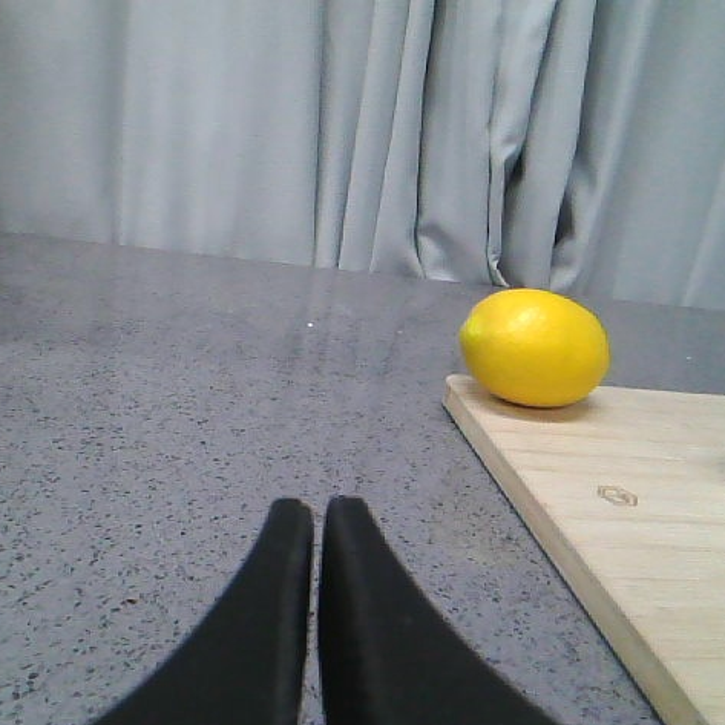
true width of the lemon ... 3.1 inches
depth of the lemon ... 15.3 inches
